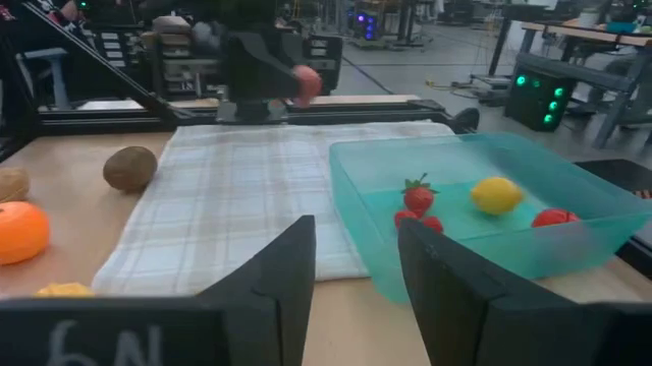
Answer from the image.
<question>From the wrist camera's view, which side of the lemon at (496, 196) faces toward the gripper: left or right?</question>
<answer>left</answer>
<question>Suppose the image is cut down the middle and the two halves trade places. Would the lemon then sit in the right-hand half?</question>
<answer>no</answer>
